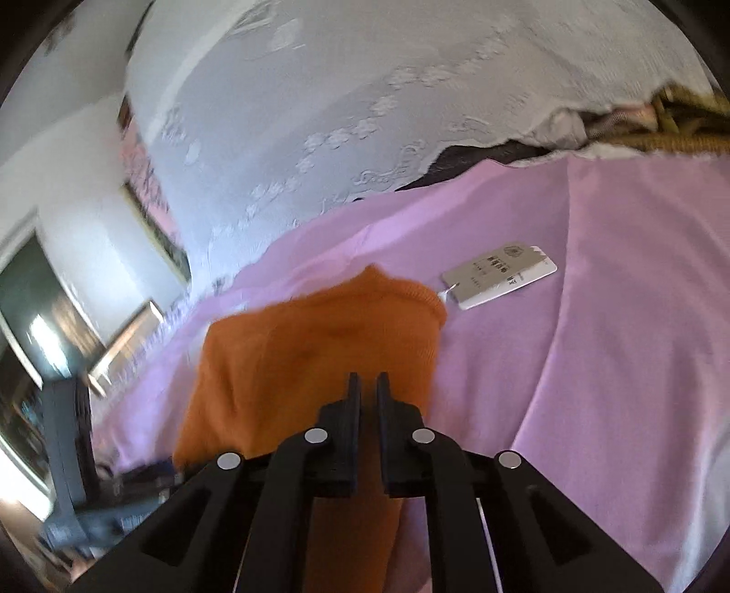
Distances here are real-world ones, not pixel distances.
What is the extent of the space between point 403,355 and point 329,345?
0.04 metres

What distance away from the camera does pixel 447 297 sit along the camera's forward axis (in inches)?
8.95

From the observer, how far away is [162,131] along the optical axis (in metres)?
0.59

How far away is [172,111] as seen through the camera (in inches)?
20.83

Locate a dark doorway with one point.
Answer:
(27,319)

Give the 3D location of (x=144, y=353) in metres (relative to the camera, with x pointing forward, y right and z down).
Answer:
(0.672, -0.696, 0.139)

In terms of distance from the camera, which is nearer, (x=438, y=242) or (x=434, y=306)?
(x=434, y=306)

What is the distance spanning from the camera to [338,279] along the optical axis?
1.058 feet

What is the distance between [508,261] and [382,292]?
0.12 m

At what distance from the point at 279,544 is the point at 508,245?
26.2cm

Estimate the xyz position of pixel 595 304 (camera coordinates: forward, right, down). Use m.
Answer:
(0.139, 0.149, -0.003)

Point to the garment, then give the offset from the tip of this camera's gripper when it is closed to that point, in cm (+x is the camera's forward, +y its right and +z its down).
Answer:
(310, 346), offset (3.7, -3.5, -1.4)

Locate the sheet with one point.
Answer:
(615, 319)

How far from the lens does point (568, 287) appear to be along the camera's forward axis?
0.16 meters

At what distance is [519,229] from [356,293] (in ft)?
0.57

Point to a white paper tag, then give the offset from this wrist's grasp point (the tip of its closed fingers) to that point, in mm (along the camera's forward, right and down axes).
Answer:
[499,274], offset (81, 107, -65)

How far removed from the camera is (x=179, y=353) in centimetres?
45.2

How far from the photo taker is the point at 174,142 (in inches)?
23.79

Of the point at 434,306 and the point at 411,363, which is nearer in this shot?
the point at 411,363

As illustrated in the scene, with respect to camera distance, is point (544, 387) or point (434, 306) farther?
point (434, 306)

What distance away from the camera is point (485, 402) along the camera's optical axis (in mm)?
139
